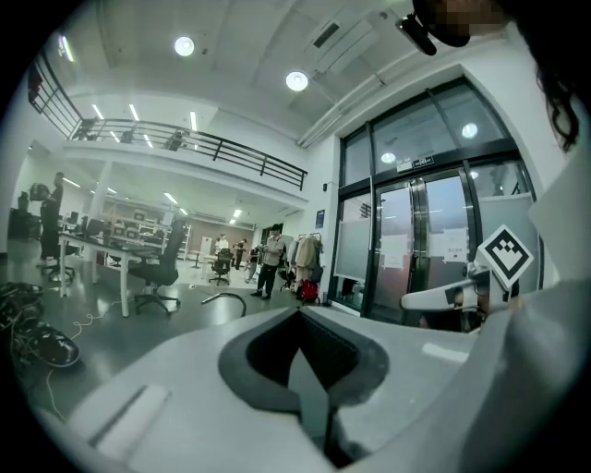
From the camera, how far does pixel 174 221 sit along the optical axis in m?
1.34

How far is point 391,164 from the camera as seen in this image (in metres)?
2.14

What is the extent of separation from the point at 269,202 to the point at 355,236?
2.44m

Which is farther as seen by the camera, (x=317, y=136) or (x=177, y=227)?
(x=317, y=136)

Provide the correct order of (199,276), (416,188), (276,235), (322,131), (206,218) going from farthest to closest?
(206,218), (199,276), (322,131), (276,235), (416,188)

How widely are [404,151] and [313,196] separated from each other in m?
2.31

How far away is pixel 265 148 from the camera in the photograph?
3478mm

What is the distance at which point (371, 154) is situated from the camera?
2.44m

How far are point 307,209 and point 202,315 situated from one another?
3.27 m

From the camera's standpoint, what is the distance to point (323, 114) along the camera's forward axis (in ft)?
11.18

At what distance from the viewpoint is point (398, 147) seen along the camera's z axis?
2.03 meters

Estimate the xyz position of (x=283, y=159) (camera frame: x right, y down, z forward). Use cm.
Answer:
(-38.6, -227.6, 373.4)

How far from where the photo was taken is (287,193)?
3.52 metres

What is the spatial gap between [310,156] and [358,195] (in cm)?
226.8

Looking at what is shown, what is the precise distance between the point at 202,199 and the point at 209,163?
179.1 cm

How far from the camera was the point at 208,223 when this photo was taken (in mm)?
5890

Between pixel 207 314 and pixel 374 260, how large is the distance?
2688 millimetres

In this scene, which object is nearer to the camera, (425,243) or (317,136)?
(425,243)

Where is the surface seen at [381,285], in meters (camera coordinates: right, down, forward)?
(1.388, 0.790, 1.988)

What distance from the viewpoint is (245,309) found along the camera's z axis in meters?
1.92

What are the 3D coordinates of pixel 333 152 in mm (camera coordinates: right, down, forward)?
(953, -2151, 3160)

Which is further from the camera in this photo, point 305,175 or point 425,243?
point 305,175

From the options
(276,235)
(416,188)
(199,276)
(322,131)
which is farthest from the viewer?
(199,276)
